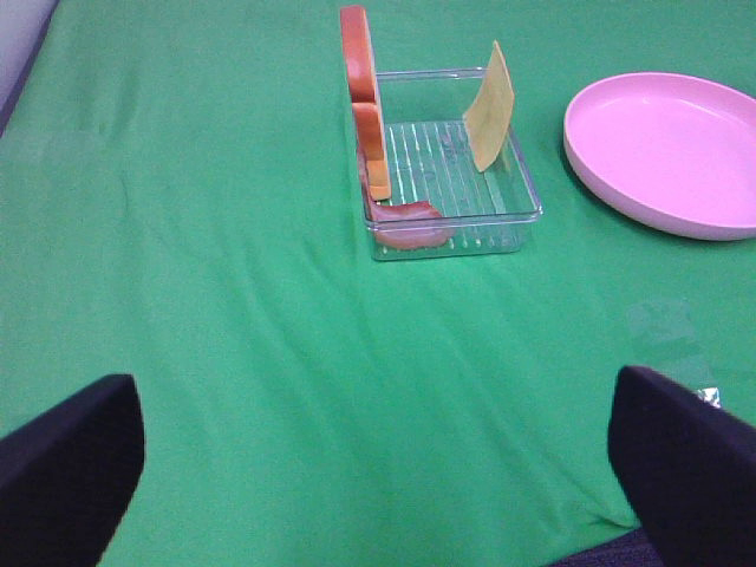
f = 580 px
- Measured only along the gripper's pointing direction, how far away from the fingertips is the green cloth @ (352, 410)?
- 21.8cm
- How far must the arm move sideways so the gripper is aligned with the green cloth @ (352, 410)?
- left by 1.2cm
